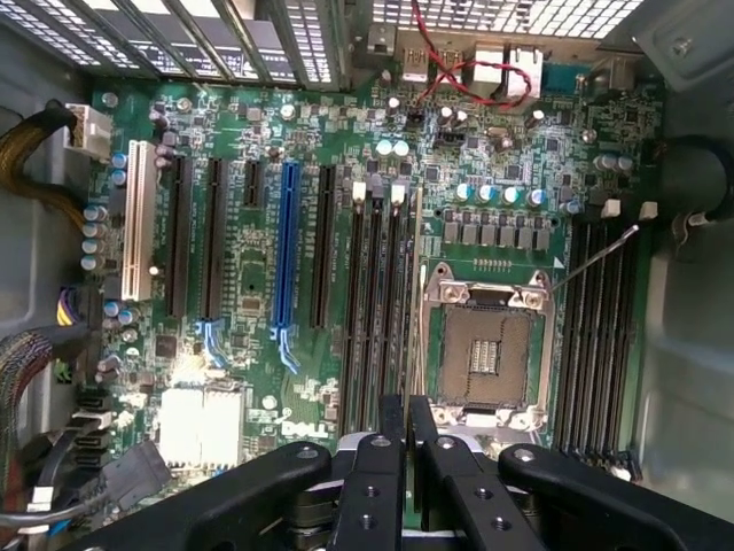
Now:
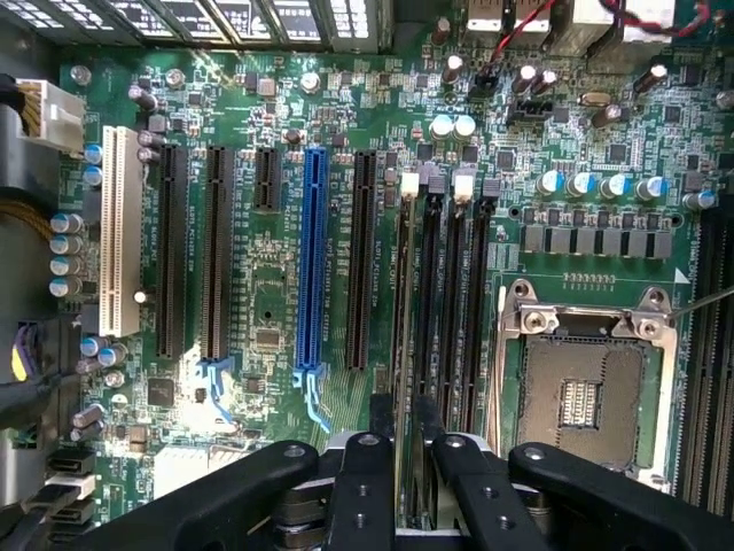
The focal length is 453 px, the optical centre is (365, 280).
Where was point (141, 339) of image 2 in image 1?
[151, 304]
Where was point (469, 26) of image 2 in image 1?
[404, 77]
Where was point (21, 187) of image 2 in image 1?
[61, 184]
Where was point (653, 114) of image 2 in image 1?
[538, 144]
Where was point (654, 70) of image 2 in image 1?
[535, 114]
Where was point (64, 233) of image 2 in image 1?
[94, 221]
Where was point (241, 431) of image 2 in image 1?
[228, 376]
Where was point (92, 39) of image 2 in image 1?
[120, 73]
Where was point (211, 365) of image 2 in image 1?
[208, 323]
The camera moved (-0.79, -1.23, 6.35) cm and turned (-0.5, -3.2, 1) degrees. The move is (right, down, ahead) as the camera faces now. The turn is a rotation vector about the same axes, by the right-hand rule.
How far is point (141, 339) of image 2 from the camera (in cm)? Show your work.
In image 1: (151, 304)
Lens distortion: small
With the camera's turn undone = (151, 304) rotated by (0.5, 3.2, -1) degrees = (182, 303)
Disparity in x = 182 − 141 = 41 px
Pixels from centre = 182 − 365 = -183 px
Depth = (focal length × move right − pixels from centre × move ahead) ÷ disparity = (453 × (-0.79) − (-183) × 6.35) ÷ 41 = (-357.87 − (-1162.05)) ÷ 41 = 804.18 ÷ 41 = 19.6 cm
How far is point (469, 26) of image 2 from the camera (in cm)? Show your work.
In image 1: (404, 77)
Lens distortion: small
With the camera's turn undone = (404, 77) rotated by (0.5, 3.2, -1) degrees = (426, 70)
Disparity in y = 70 − 26 = 44 px
Pixels from centre = 70 − 280 = -210 px
Depth = (focal length × move down − pixels from centre × move ahead) ÷ disparity = (453 × (-1.23) − (-210) × 6.35) ÷ 44 = (-557.19 − (-1333.5)) ÷ 44 = 776.31 ÷ 44 = 17.6 cm
